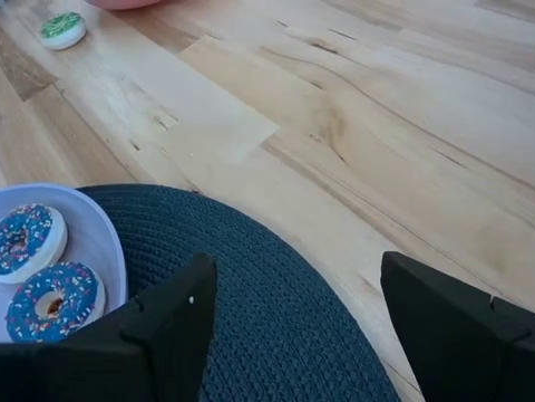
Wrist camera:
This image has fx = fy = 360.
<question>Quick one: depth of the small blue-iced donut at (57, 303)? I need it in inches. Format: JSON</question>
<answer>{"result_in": 7.2}</answer>
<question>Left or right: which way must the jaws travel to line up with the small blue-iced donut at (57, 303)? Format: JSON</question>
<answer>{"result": "left"}</answer>
